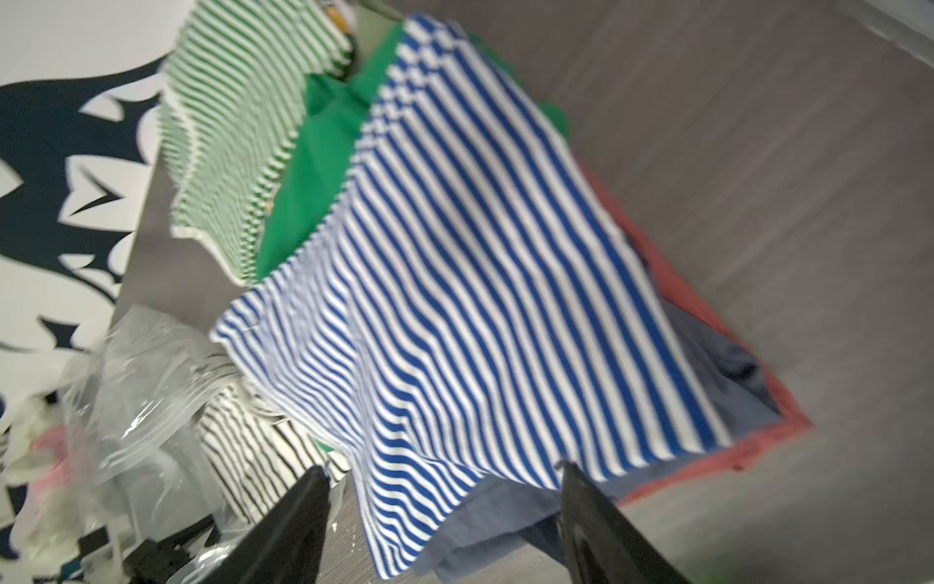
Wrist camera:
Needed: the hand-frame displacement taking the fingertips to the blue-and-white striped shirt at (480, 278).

right by 1.0 cm, up by 2.2 cm, forward by 8.4 cm

